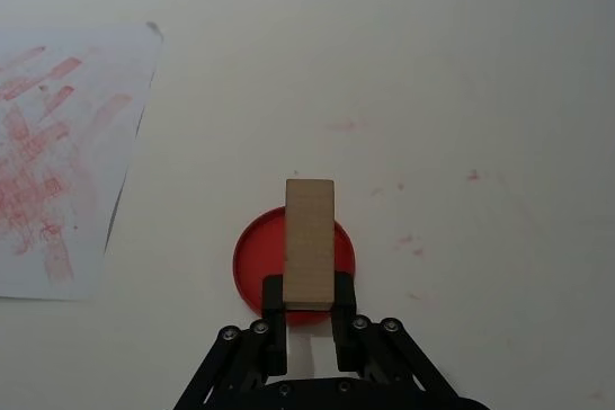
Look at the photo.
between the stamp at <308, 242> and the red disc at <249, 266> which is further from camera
The red disc is further.
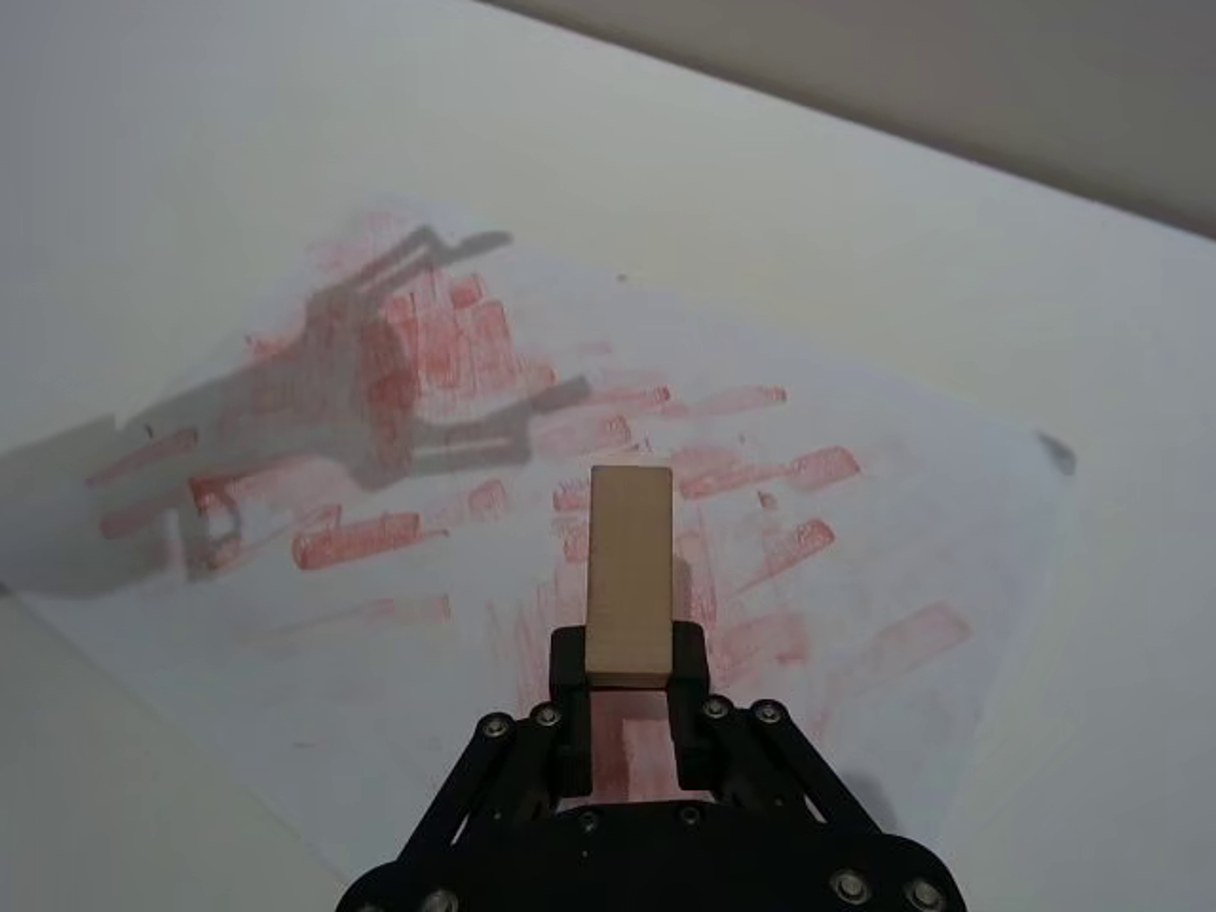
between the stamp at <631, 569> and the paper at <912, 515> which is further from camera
The paper is further.
